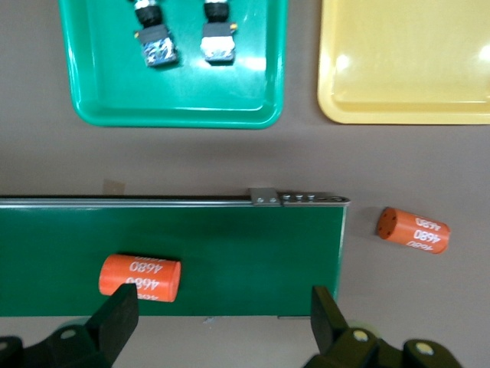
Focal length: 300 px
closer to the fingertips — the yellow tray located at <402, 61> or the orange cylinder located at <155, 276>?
the orange cylinder
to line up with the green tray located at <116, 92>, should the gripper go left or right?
left
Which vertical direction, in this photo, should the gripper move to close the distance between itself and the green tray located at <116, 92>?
up
